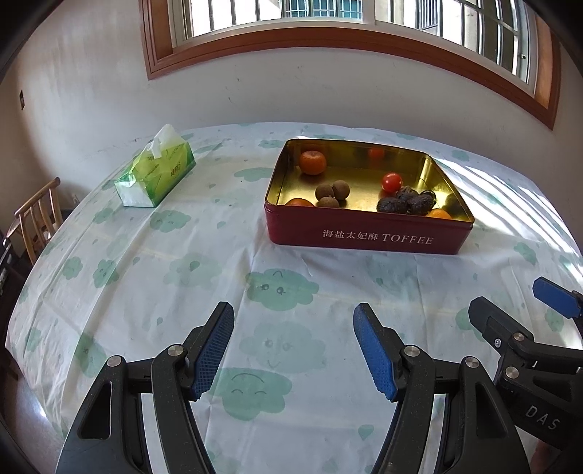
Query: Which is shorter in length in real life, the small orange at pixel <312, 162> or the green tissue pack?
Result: small orange
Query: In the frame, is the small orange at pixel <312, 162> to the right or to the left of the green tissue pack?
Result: right
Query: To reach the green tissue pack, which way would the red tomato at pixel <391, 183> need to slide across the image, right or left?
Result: left
